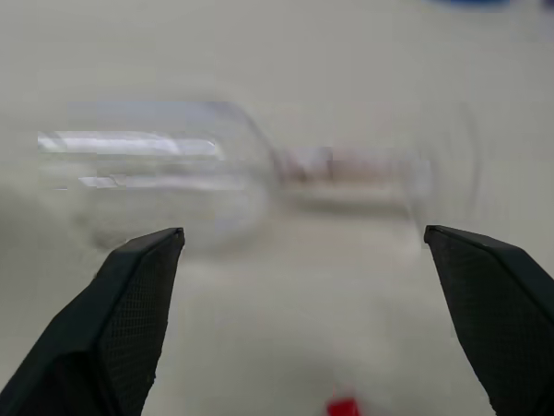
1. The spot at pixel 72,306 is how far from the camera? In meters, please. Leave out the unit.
0.06
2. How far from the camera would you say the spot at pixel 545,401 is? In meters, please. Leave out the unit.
0.06
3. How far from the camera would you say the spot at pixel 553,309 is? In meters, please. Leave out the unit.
0.06
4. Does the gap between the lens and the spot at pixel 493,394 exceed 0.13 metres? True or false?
false
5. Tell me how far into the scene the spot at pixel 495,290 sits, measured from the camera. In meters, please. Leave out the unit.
0.07
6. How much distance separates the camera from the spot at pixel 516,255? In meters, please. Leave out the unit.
0.07
